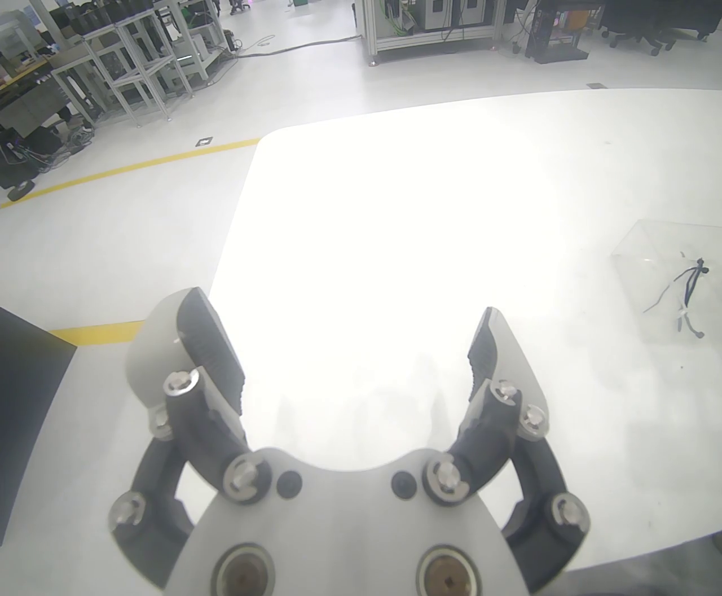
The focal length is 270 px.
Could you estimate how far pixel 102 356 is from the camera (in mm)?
1098

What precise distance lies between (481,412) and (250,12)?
7.23 meters

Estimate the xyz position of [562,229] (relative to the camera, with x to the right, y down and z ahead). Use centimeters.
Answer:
(22.0, -7.1, 27.1)

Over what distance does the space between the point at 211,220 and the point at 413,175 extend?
146.1 cm

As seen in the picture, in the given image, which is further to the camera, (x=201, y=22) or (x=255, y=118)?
(x=201, y=22)

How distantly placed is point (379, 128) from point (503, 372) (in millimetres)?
463

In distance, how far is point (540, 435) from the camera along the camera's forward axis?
2.97 inches

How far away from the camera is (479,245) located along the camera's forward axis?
0.900ft

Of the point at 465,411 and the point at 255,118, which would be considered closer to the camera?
the point at 465,411

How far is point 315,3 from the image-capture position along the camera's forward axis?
4.33 metres

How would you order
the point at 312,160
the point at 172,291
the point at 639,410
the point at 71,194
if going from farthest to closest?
the point at 71,194
the point at 172,291
the point at 312,160
the point at 639,410

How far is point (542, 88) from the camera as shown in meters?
1.91

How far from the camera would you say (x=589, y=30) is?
258.0 centimetres

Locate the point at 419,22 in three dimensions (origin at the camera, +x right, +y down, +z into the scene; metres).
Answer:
(0.630, -2.524, 2.302)

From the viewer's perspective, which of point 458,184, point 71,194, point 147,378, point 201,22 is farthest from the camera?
point 201,22

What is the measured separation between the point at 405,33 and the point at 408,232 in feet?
10.09

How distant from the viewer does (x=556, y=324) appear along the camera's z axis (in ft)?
0.71

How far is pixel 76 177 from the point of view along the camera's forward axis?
214.2cm

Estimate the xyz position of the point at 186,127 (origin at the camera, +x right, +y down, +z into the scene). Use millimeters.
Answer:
(-1467, -1517, 2303)

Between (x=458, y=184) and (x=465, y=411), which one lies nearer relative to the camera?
(x=465, y=411)

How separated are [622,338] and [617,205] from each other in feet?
0.58

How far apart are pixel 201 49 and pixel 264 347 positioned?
4.36 meters

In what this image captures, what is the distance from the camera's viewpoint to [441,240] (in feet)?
0.93
